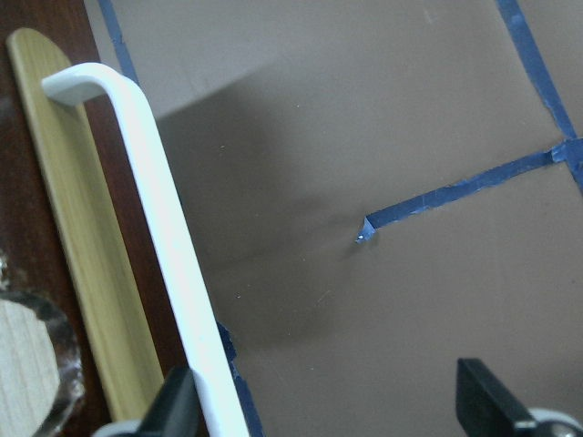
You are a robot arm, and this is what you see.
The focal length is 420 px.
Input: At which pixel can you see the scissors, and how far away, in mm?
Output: This photo doesn't show any scissors.
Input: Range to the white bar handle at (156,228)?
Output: 140mm
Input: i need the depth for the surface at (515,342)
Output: 238mm
